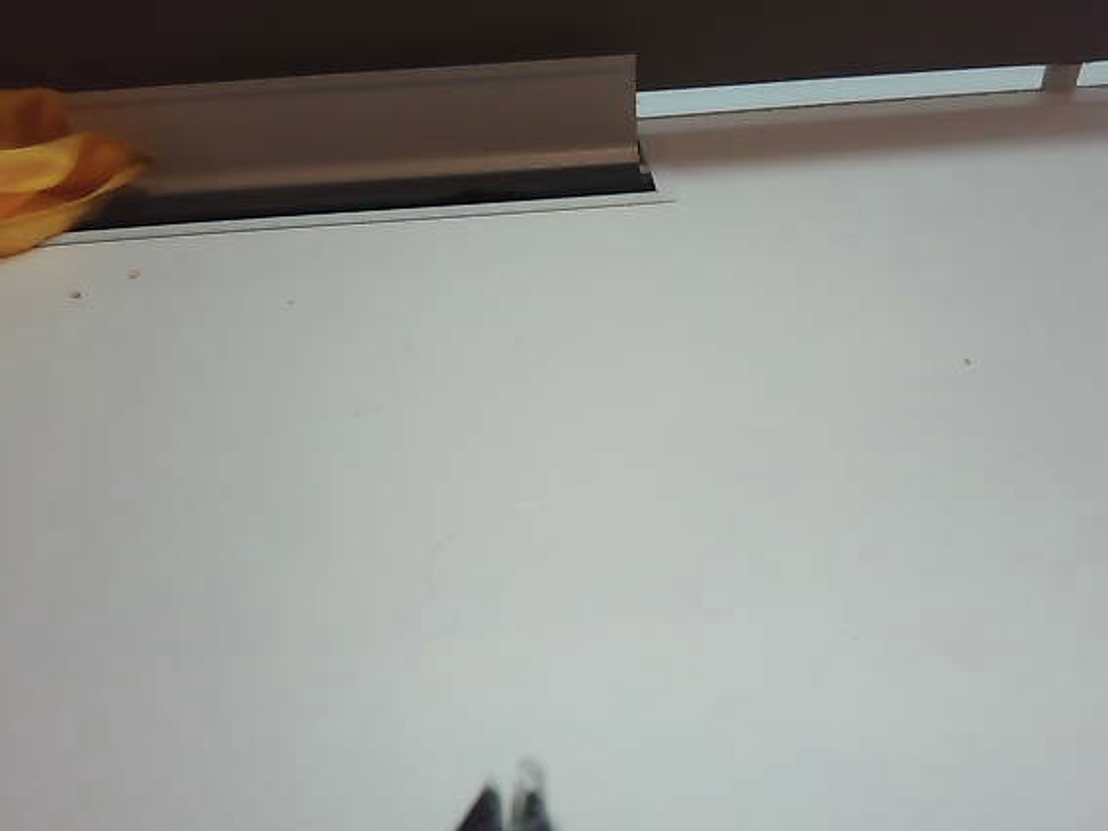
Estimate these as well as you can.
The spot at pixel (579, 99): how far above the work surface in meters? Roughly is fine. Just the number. 0.03
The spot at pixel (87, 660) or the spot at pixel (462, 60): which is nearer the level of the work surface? spot at pixel (87, 660)
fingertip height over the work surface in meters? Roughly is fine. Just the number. 0.11
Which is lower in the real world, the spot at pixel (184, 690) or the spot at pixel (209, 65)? spot at pixel (184, 690)
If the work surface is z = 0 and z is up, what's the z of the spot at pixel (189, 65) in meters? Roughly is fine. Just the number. 0.06
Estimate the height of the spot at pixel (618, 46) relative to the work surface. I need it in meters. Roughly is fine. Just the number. 0.05
